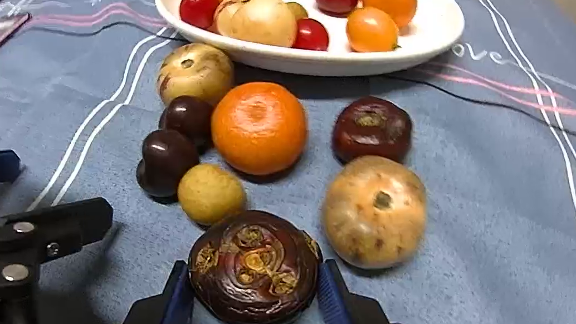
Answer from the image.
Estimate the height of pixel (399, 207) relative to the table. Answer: It's 0.025 m up.
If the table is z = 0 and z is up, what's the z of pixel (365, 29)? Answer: It's 0.027 m up.
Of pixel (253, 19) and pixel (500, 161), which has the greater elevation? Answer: Pixel (253, 19) is higher.
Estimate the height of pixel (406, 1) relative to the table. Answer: Its height is 0.033 m.
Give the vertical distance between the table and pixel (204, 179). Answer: Its height is 0.019 m.
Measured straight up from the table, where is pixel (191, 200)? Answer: Its height is 0.015 m.
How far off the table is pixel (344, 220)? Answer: Its height is 0.021 m.
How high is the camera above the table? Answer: It's 0.127 m up.
